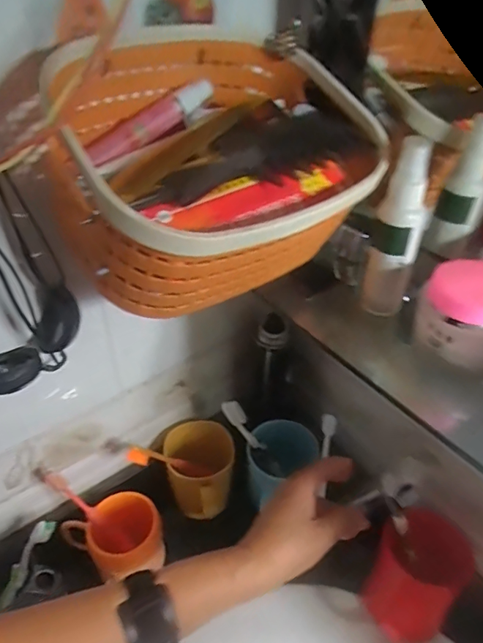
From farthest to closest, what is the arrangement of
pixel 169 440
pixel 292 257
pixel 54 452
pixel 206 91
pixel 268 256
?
pixel 169 440
pixel 54 452
pixel 206 91
pixel 292 257
pixel 268 256

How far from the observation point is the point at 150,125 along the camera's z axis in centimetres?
35.9

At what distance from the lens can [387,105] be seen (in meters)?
0.400

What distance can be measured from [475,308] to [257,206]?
0.151m

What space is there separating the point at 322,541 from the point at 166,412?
0.867 feet

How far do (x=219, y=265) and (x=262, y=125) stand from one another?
0.413 ft

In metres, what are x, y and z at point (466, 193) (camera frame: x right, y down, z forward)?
(0.167, -0.095, 0.361)

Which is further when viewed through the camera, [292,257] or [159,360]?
[159,360]

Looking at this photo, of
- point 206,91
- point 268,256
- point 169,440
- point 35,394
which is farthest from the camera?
point 169,440

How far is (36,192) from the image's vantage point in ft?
1.178

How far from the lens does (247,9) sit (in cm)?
39.5

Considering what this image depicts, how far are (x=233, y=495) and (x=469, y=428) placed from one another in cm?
37.2

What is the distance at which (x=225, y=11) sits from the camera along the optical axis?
37.7cm

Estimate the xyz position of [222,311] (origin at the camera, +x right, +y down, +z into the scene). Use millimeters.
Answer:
(-22, -12, 551)

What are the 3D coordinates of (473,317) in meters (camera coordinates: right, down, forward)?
(0.147, -0.002, 0.308)

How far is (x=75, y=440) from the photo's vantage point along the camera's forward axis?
0.517m

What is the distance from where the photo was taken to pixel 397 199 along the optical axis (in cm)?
31.9

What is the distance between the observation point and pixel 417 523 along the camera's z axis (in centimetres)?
54.0

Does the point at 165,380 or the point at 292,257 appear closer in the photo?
the point at 292,257

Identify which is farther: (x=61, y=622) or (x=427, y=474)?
(x=427, y=474)

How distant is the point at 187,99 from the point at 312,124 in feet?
0.319

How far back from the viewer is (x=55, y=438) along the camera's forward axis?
49.7cm

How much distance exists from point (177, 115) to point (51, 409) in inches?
11.73
